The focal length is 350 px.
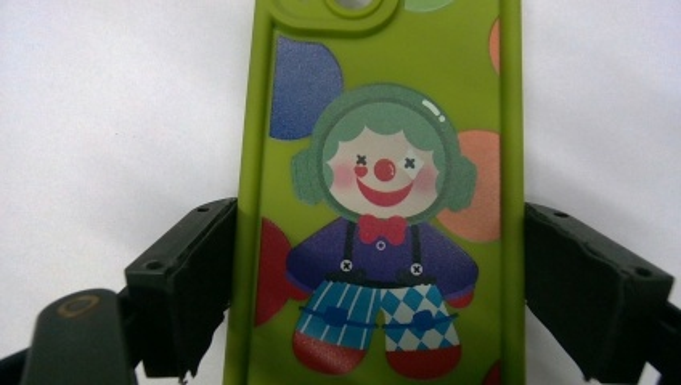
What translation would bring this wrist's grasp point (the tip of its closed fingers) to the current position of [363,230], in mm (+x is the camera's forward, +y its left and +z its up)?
(-21, 3, -3)

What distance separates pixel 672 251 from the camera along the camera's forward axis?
9.9cm

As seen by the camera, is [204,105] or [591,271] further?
[204,105]

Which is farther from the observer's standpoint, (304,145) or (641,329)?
(304,145)

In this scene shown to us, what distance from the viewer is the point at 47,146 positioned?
0.106 meters

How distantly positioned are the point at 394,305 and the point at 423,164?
0.037m

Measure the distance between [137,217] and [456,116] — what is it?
0.096 meters

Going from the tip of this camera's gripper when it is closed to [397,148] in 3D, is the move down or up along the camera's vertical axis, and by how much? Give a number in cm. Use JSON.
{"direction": "up", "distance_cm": 1.8}

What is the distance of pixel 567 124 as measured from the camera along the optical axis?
0.341 feet

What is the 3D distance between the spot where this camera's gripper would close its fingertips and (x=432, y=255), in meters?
0.029

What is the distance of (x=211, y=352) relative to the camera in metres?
0.092

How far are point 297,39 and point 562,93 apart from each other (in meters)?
0.081

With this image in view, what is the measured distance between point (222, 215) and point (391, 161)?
45mm

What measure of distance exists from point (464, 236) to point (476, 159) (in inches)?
0.81

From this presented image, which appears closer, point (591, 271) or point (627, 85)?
point (591, 271)

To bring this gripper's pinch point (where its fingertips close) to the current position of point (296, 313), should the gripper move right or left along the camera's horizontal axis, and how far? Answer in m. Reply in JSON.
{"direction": "left", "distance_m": 0.020}

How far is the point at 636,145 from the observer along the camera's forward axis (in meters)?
0.103

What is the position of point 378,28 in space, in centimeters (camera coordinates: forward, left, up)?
(9.6, -1.1, 4.5)

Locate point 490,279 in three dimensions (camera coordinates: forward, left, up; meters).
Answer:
(0.089, -0.039, -0.022)

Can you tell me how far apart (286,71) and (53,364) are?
79mm

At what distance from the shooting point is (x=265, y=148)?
94 mm

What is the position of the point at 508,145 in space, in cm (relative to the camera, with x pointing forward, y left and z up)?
(9.3, -4.5, 1.3)

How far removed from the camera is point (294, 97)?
0.095 metres

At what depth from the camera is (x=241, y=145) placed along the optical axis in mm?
105

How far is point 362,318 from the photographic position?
8.8cm
